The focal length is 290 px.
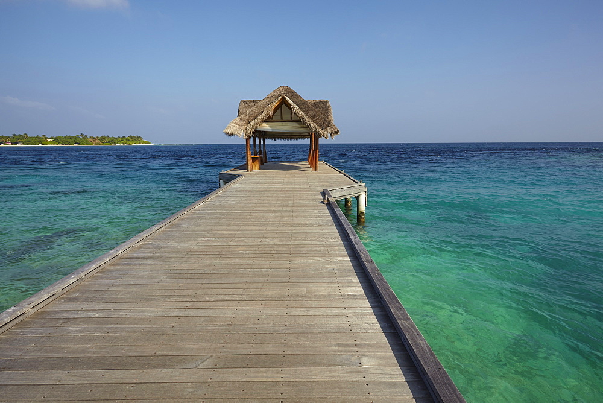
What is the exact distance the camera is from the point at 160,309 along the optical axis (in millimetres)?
3146

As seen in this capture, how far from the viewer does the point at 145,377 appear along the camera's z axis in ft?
7.38

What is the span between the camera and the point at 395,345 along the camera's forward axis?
256cm

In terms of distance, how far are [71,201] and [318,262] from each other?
1582 centimetres

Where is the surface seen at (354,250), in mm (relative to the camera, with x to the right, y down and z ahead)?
(871, 803, 4684)

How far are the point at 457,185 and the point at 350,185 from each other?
12.6 m

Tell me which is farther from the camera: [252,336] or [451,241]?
[451,241]

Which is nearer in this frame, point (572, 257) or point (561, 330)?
point (561, 330)

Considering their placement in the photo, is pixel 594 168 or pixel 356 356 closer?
pixel 356 356

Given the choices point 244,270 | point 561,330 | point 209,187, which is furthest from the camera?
point 209,187

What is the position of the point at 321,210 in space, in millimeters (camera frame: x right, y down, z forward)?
(530, 229, 7523)

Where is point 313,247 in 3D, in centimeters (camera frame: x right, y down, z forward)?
(20, 79, 498)

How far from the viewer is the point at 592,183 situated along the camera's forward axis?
19.7m

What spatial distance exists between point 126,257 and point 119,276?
70 centimetres

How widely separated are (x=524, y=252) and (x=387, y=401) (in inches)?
330

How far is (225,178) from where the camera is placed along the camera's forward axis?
13.9 meters

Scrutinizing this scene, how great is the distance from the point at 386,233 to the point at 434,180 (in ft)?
48.5

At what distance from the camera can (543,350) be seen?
4.48m

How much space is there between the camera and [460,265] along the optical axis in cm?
738

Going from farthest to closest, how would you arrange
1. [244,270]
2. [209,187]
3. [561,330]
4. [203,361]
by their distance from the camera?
[209,187]
[561,330]
[244,270]
[203,361]

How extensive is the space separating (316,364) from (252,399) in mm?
568

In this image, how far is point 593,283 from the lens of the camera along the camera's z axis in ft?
21.1

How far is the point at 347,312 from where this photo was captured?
3.06 m
